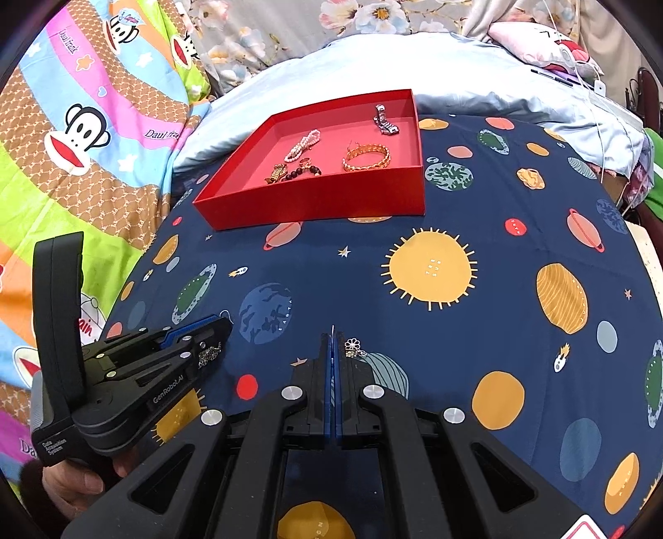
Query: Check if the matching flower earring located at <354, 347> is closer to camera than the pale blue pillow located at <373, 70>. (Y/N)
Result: Y
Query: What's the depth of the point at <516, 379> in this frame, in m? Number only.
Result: 0.116
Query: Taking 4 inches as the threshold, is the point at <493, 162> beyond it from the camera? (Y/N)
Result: Y
